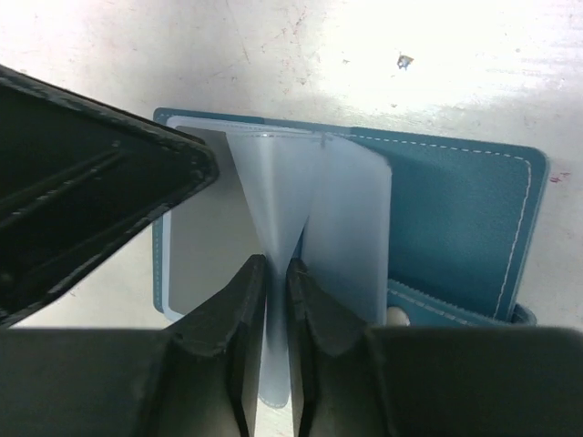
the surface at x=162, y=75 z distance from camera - 0.178 m
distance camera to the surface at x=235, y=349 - 0.067 m
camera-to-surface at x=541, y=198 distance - 0.122 m
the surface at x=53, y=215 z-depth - 0.105 m
